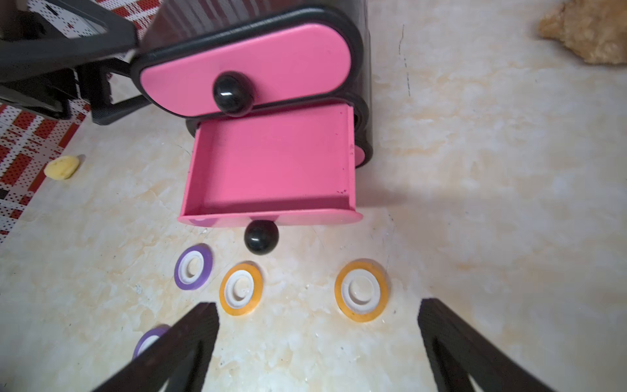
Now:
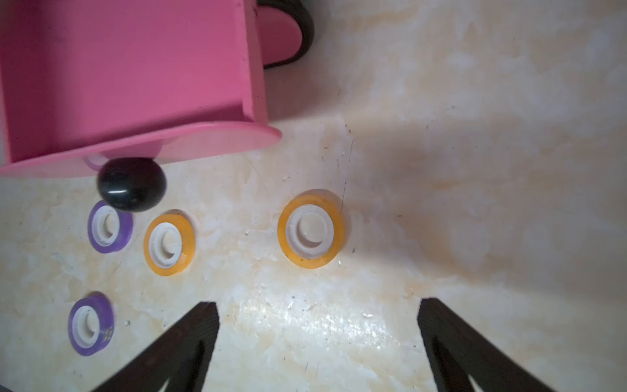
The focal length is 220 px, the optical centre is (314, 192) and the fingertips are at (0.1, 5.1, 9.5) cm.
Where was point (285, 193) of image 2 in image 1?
[341, 258]
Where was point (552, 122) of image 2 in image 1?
[538, 232]
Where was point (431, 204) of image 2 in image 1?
[455, 280]
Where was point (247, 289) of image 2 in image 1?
[302, 336]
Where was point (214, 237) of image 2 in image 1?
[279, 287]
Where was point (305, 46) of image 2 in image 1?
[364, 162]
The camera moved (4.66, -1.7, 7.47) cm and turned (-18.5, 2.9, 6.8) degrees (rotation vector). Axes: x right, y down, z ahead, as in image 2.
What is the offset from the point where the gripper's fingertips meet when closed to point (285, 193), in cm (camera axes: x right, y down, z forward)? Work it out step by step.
Same point in image 1: (341, 258)
Lens distortion: small
Without the rotation = (341, 258) rotated by (18.5, -2.9, -6.8) degrees = (332, 182)
Disparity in x = 332 - 285 = 47 px
Pixels from centre = 332 - 314 = 18 px
Depth = (focal length * move right - pixels from centre * move ahead) / disparity = (220 * 4.66 - 18 * 7.47) / 47 = (1025.2 - 134.46) / 47 = 890.74 / 47 = 19.0 cm
Right of the camera = (x - centre x) * depth / focal length = (285 - 314) * 19.0 / 220 = -2.5 cm
Down from the camera = (y - centre y) * depth / focal length = (193 - 192) * 19.0 / 220 = 0.1 cm
Offset = (right, down, depth) - fingertips = (-2.5, 0.1, 19.0) - (0.1, 5.1, 9.5) = (-2.6, -5.0, 9.5) cm
Would the fingertips close on that exact spot? no
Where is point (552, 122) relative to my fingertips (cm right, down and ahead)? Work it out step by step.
Same point in image 1: (538, 232)
Lens distortion: small
Without the rotation = (538, 232) rotated by (18.5, -2.9, -6.8) degrees = (518, 135)
Disparity in x = 518 - 552 = -34 px
Pixels from centre = 518 - 314 = 204 px
Depth = (focal length * move right - pixels from centre * move ahead) / disparity = (220 * 4.66 - 204 * 7.47) / (-34) = (1025.2 - 1523.88) / (-34) = -498.68 / (-34) = 14.7 cm
Right of the camera ~ 15.9 cm
Down from the camera ~ -4.4 cm
Offset = (right, down, depth) - fingertips = (15.9, -4.4, 14.7) - (0.1, 5.1, 9.5) = (15.8, -9.5, 5.2) cm
Would the fingertips close on that exact spot? no
